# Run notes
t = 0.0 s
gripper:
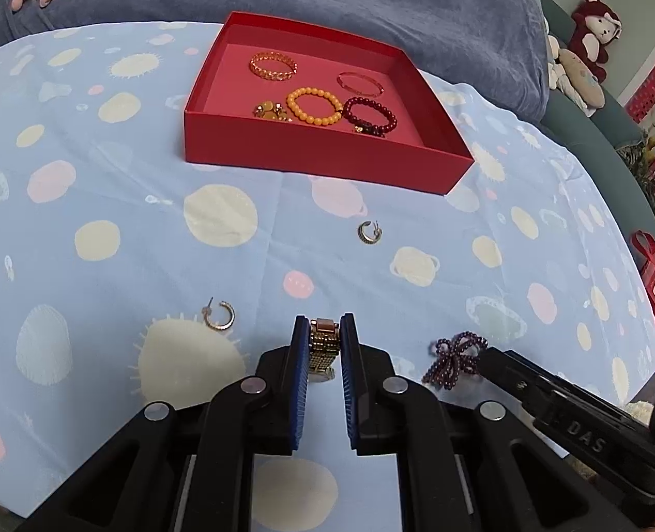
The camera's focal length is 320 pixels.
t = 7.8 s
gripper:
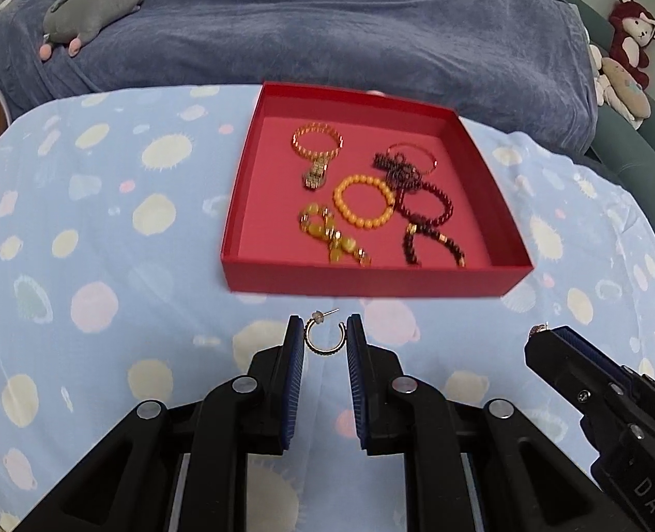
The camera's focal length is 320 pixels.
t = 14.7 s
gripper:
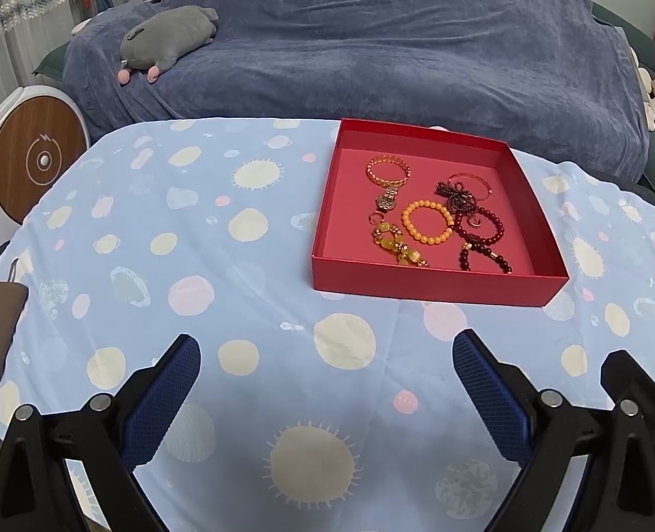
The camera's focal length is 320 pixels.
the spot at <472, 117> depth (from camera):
78.5 centimeters
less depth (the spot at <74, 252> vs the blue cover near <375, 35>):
the spot at <74, 252>
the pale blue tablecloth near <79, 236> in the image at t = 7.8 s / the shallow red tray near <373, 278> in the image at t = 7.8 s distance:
26.7 centimeters
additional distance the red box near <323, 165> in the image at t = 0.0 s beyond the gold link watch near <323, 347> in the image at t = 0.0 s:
11.2 centimeters
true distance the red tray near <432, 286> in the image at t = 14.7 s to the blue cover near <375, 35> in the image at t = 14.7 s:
109.2 centimeters
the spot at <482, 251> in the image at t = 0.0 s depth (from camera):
26.8 centimeters
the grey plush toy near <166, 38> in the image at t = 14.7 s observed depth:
78.4 centimeters
